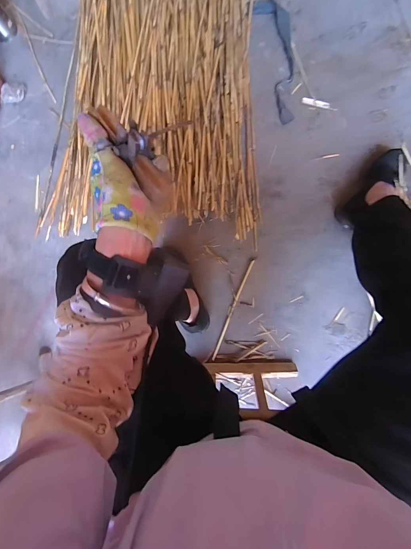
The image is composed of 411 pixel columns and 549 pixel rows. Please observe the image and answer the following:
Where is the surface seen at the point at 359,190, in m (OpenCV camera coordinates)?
(0.400, -0.228, 0.744)

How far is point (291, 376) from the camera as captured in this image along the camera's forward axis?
748mm

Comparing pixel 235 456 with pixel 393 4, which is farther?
pixel 393 4

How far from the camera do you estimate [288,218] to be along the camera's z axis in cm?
77.1

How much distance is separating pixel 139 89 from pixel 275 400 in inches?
34.35

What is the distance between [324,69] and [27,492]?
106.1 centimetres

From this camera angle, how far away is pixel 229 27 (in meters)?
0.77

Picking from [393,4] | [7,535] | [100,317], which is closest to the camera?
[7,535]

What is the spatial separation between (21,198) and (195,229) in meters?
0.55

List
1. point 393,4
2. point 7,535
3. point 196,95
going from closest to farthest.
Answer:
point 7,535 → point 196,95 → point 393,4

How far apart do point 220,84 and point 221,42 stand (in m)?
0.13

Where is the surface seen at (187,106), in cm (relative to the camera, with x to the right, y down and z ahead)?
(-5.0, -46.8, 72.0)

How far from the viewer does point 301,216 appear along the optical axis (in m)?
0.77

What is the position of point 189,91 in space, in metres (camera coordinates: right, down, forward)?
(-0.046, -0.517, 0.726)

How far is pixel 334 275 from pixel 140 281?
62.6cm

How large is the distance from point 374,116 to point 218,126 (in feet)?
1.45

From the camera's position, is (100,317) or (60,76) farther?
(60,76)

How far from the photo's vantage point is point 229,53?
2.479 ft

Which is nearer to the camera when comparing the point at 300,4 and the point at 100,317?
the point at 100,317

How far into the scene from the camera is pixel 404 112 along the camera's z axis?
2.622 feet

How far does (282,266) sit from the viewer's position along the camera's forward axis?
2.528ft

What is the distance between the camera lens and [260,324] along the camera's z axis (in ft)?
2.52

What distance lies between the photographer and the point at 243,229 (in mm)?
756
